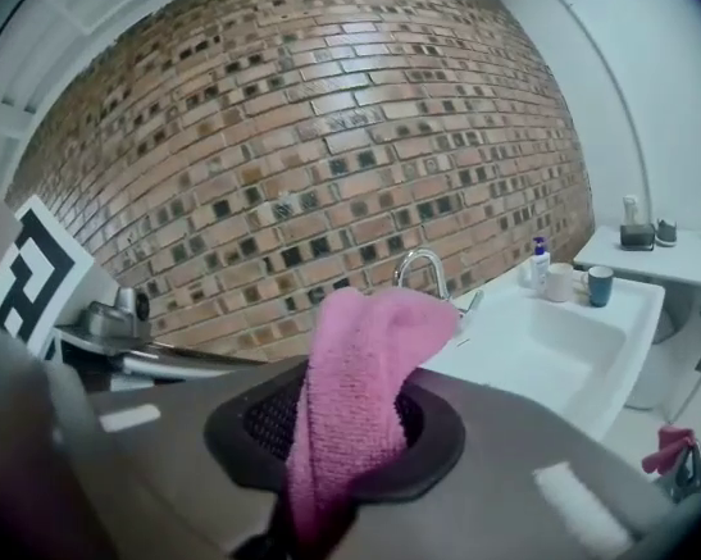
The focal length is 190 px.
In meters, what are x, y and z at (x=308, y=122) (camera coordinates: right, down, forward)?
(-0.106, -0.405, 0.401)

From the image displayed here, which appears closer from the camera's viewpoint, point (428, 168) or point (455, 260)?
point (428, 168)

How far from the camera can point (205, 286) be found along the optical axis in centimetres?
45.7

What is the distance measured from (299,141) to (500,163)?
67.6 centimetres

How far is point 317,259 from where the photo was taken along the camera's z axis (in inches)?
19.41

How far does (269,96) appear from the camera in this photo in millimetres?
362

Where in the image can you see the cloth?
(360, 388)

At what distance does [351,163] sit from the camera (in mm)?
447

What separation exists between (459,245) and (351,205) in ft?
1.172

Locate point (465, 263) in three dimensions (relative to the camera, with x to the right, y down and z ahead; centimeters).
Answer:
(37.2, -4.9, 57.7)

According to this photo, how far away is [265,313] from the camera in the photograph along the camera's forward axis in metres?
0.504

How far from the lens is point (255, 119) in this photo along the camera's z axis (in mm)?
374

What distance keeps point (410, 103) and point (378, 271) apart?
1.680ft

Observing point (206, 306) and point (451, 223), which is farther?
point (451, 223)

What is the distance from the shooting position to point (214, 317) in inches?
18.93

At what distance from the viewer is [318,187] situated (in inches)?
17.70

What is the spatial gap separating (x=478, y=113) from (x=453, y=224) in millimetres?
433
